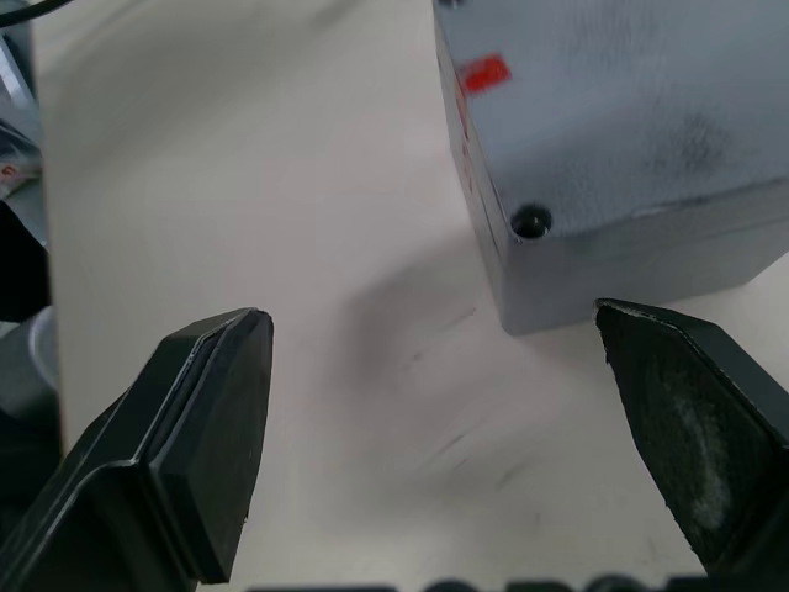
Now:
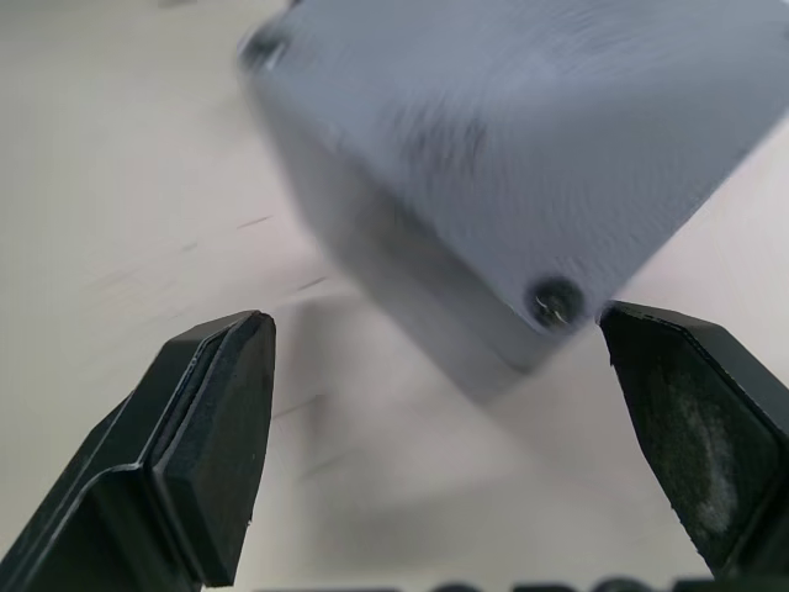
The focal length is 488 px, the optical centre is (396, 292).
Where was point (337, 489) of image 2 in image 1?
[528, 485]
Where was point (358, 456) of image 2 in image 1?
[539, 454]
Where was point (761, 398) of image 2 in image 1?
on the gripper
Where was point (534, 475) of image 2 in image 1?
hidden
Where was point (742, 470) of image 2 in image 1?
on the gripper
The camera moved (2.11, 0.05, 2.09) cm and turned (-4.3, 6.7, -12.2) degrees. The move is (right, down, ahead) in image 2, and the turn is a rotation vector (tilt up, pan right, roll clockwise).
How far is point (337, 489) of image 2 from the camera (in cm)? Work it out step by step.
Match in image 1: (528, 485)
Lens distortion: small
Without the rotation = (528, 485) rotated by (4.3, -6.7, 12.2) degrees = (428, 457)
Shift in x = 428 - 337 = 91 px
Pixels from centre = 428 - 396 = 32 px
Depth = (focal length · move right - pixels from centre · move ahead) / shift = (488 · 2.11 - 32 · 2.09) / 91 = (1029.68 - 66.88) / 91 = 962.8 / 91 = 10.6 cm
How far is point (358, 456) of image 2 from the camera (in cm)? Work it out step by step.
Match in image 1: (539, 454)
Lens distortion: small
Without the rotation = (539, 454) rotated by (4.3, -6.7, 12.2) degrees = (445, 431)
Shift in x = 445 - 358 = 87 px
Pixels from centre = 445 - 396 = 49 px
Depth = (focal length · move right - pixels from centre · move ahead) / shift = (488 · 2.11 - 49 · 2.09) / 87 = (1029.68 - 102.41) / 87 = 927.27 / 87 = 10.7 cm
